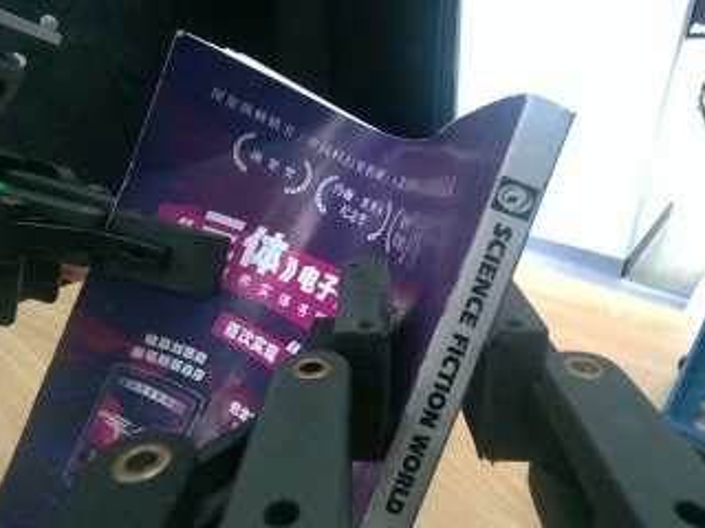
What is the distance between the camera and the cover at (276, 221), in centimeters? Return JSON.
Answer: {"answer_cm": 17.9}
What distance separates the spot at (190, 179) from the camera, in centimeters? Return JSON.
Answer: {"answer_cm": 18.0}
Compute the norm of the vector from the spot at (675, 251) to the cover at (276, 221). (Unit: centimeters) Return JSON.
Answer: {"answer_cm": 213.5}
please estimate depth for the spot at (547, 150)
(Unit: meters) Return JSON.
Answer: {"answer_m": 0.067}
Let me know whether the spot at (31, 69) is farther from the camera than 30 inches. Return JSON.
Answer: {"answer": true}
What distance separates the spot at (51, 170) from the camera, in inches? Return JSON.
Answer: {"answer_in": 8.1}
